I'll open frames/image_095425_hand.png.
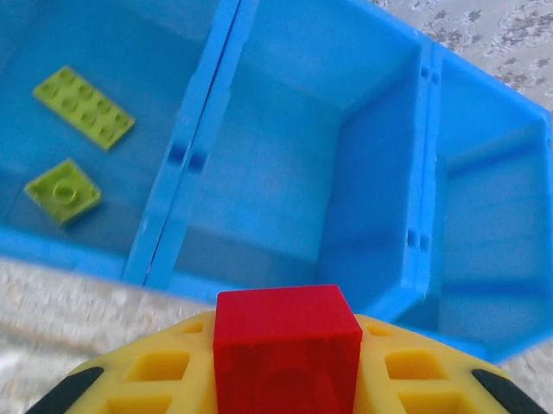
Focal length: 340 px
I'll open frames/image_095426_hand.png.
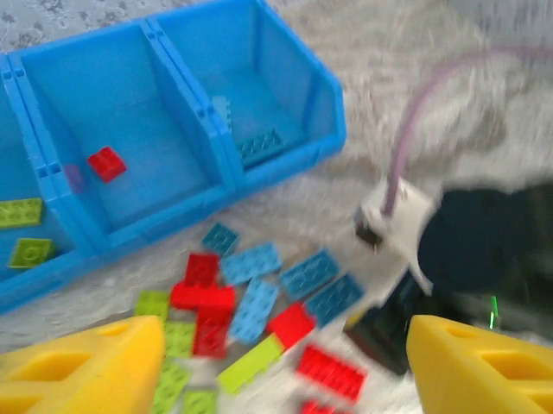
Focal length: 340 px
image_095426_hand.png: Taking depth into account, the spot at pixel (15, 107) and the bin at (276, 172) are 271 millimetres apart.
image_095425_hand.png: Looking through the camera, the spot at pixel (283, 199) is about 311 millimetres away.
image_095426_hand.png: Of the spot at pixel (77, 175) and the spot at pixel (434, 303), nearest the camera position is the spot at pixel (434, 303).
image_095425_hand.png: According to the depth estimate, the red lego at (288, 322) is 65 millimetres from the camera.
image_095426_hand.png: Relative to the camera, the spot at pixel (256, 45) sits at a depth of 496 millimetres.
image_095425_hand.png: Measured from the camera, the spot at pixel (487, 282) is 321 millimetres away.
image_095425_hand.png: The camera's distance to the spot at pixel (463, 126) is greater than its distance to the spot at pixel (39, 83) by 95 millimetres.
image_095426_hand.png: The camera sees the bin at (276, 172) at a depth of 397 millimetres.
